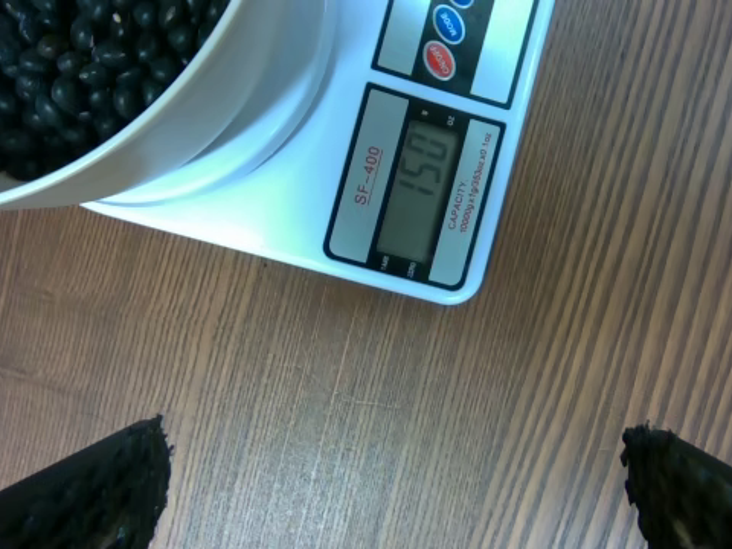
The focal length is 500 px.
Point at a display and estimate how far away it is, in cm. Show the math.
Location: (424, 174)
Edge pixels: (402, 256), (436, 126)
Size in pixels = √((436 − 402)² + (256 − 126)²) = 134 px
Physical size ≈ 5.1 cm
Distance = focal length × physical size ÷ size in pixels = 500 × 5.1 ÷ 134 = 19.0 cm
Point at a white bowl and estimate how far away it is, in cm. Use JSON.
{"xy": [180, 124], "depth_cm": 11.5}
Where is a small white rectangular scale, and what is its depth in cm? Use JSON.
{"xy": [369, 205], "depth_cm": 18.7}
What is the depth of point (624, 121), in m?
0.204
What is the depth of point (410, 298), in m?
0.206
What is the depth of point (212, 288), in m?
0.208
